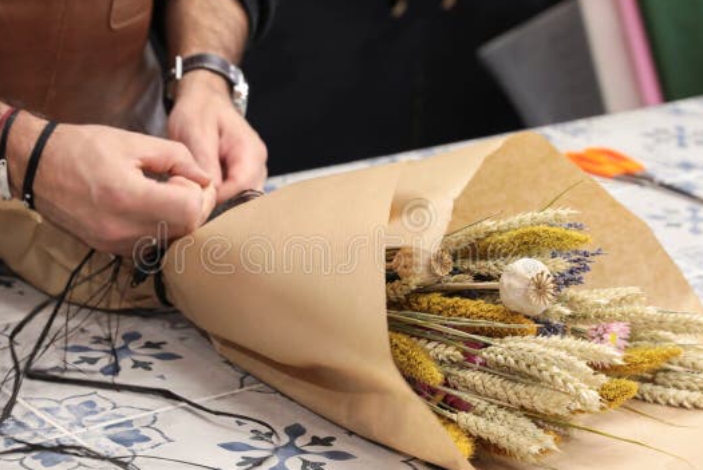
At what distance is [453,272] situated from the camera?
114 cm

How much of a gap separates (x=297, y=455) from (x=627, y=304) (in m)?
0.30

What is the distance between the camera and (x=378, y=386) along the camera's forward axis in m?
1.05

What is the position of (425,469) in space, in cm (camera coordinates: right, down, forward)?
(6, 19, 105)

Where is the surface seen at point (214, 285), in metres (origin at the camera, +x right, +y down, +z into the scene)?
(-0.12, 0.05, 1.19)

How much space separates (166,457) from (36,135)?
41 centimetres

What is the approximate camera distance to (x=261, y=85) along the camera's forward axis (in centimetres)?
313

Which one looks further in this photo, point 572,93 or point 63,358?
point 572,93

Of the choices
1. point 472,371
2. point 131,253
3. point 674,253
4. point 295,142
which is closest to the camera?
point 472,371

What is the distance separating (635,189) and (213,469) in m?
0.88

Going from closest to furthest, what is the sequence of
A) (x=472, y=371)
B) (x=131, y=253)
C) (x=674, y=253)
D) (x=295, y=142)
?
(x=472, y=371) < (x=131, y=253) < (x=674, y=253) < (x=295, y=142)

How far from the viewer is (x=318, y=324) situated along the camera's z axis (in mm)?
1092

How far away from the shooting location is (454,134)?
3.59 meters

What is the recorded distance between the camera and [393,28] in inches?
130

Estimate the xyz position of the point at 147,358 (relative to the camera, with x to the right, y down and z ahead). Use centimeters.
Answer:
(-19, 12, 124)

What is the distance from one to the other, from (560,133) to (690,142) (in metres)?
0.20

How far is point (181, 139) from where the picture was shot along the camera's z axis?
1455mm

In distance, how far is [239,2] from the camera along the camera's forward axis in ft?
5.65

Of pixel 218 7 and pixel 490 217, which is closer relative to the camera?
pixel 490 217

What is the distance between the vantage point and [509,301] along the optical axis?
1.06 metres

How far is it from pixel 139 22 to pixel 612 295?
82cm

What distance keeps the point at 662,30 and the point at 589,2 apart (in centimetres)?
24
